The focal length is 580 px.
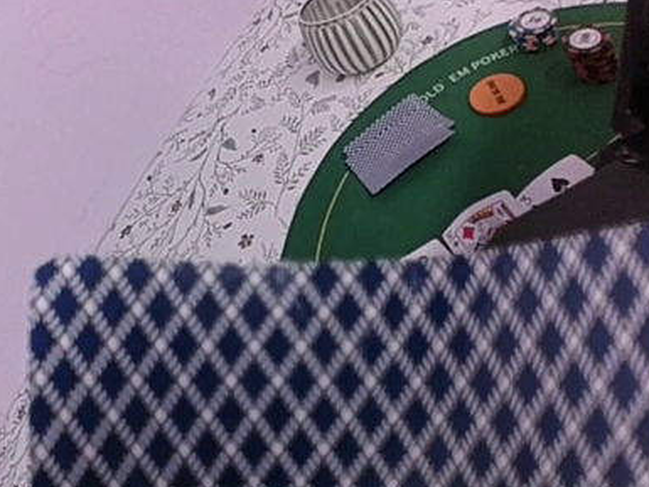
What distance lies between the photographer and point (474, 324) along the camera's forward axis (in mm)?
51

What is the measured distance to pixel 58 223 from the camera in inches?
23.80

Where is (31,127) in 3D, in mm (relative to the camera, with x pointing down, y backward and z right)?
(-134, -568, -319)

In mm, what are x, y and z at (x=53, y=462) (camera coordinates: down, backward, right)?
(21, -48, -26)

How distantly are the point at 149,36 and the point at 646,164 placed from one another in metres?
0.677

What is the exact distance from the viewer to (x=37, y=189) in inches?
22.85

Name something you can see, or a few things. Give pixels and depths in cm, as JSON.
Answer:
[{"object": "blue-checked card", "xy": [376, 476], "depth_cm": 4.9}, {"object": "orange disc", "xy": [496, 93], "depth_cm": 46.5}]

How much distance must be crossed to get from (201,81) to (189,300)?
0.750 meters

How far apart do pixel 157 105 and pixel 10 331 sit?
0.331m

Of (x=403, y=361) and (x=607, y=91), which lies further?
(x=607, y=91)

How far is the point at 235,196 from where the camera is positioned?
0.564 meters

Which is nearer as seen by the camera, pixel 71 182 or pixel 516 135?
pixel 516 135

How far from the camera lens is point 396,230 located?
1.427ft

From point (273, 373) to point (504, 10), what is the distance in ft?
1.896

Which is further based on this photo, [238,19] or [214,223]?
[238,19]

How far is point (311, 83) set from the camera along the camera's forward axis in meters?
0.617

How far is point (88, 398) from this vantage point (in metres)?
0.050

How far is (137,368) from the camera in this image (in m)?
0.050
